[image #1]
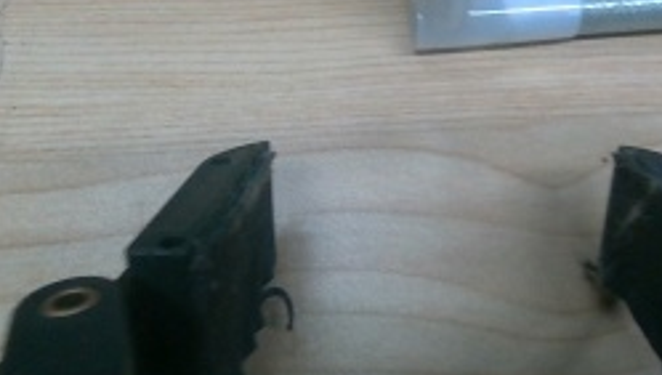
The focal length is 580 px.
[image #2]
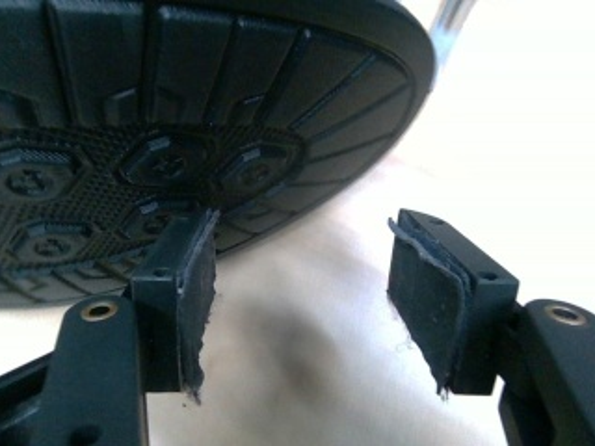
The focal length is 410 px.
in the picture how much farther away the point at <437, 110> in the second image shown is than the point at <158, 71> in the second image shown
Around 0.132 m deeper.
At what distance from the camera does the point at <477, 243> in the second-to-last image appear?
Approximately 0.104 m.
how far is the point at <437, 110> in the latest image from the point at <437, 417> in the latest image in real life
Approximately 0.131 m.
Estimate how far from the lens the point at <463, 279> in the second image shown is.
That's 0.078 m.
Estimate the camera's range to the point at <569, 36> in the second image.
0.237 m, roughly.
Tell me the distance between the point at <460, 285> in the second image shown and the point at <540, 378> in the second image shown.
They're about 0.019 m apart.
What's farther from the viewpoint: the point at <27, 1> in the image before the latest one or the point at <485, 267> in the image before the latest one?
The point at <27, 1> in the image before the latest one, I'd say.
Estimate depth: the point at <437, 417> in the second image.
Depth: 0.134 m.
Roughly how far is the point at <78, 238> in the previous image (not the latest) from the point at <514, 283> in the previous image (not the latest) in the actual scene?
About 0.079 m apart.
